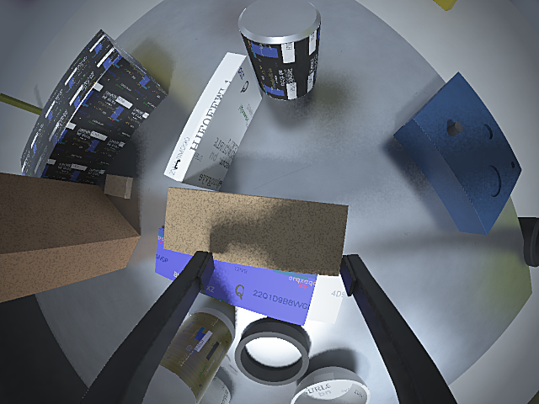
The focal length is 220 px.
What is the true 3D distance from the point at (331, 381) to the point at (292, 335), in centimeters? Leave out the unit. 8
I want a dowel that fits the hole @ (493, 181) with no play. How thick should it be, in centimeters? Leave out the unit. 4
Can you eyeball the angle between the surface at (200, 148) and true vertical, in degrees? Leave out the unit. 1
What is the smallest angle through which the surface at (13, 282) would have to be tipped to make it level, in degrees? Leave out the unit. 90
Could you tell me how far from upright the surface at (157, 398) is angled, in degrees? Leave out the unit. 26
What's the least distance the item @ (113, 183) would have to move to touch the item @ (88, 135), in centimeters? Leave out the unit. 2
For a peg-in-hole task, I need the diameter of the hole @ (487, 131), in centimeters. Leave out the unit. 2
